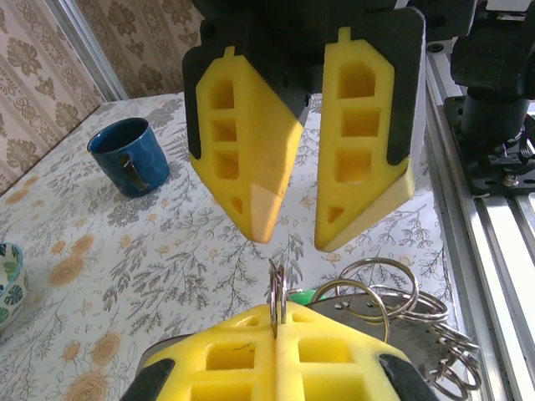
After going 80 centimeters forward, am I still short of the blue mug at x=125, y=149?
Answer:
No.
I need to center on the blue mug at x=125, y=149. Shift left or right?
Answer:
I'd say left.
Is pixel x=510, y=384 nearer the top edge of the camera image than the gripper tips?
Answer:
No.
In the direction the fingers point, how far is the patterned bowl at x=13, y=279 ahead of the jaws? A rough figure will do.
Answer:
Looks like 20 centimeters.
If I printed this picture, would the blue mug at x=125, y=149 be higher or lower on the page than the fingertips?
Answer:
In the picture, the blue mug at x=125, y=149 appears higher than the fingertips.
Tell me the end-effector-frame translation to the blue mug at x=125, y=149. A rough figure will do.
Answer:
Move the gripper 19 centimeters left, 5 centimeters down and 34 centimeters forward.
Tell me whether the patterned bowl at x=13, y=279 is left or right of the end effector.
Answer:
For the patterned bowl at x=13, y=279, it's left.
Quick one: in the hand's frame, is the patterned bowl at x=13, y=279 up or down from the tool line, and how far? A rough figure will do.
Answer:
You'd move 15 centimeters down.
